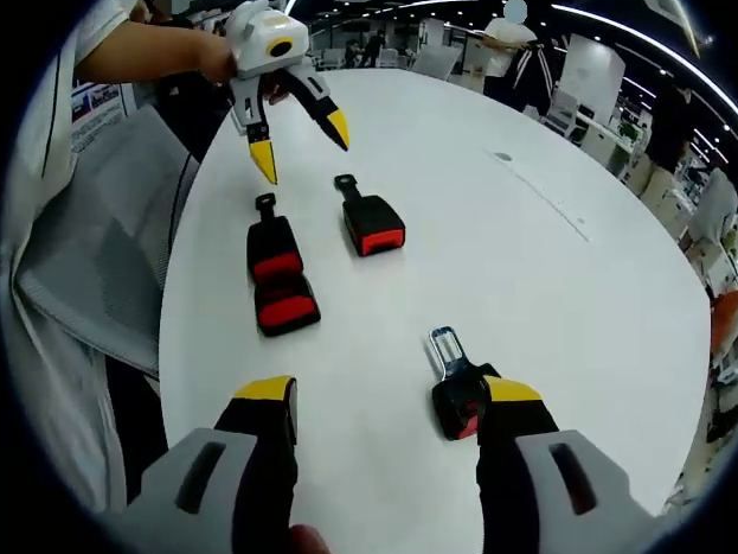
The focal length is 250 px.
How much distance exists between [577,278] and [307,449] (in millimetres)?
372

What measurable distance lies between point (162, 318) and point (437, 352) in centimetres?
28.0

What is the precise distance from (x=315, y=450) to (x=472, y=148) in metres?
0.58

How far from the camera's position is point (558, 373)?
0.594ft

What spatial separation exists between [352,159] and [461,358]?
0.35m

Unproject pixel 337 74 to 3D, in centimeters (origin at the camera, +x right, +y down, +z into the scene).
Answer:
(-17.9, -108.6, 101.8)

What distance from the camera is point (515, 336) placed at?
0.684 feet

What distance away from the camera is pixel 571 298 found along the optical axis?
238 mm

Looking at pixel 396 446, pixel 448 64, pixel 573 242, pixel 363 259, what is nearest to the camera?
pixel 396 446

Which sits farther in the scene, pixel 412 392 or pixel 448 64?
pixel 448 64

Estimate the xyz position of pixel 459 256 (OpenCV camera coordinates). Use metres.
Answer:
(0.102, -0.023, 0.271)

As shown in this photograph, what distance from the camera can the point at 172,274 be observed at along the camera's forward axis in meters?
0.24

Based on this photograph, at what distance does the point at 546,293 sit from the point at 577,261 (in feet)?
0.39

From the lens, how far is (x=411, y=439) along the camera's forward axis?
154 millimetres

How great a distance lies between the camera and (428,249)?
0.28 meters

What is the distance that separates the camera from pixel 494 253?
0.911 feet

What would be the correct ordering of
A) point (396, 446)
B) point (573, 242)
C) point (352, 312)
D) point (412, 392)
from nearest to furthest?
point (396, 446), point (412, 392), point (352, 312), point (573, 242)

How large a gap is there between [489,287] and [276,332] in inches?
8.37

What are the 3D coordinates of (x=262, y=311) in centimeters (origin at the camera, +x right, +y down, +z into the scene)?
(-8.3, 2.7, 18.2)

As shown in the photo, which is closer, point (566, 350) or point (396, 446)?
point (396, 446)

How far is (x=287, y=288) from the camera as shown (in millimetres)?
196

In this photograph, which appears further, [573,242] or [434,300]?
[573,242]

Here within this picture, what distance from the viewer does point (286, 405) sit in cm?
8.2
